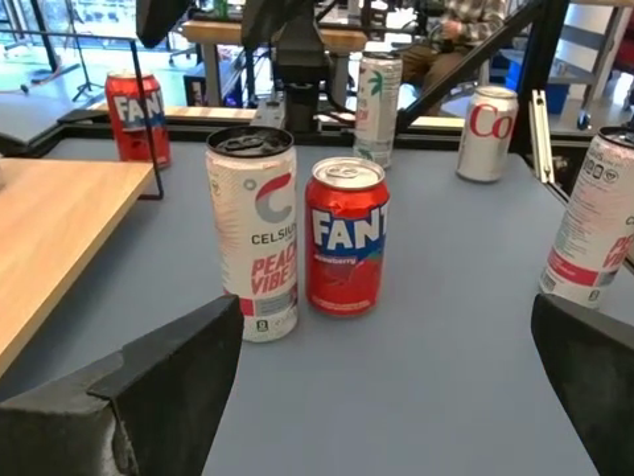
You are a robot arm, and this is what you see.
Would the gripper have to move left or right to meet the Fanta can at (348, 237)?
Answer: Left, I think.
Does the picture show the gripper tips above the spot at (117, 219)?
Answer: No.
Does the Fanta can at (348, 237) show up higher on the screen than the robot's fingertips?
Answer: Yes.
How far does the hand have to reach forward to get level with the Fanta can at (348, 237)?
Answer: The Fanta can at (348, 237): 0.218 meters.
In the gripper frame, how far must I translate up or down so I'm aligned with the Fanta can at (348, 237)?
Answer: Shift 0.054 meters down.
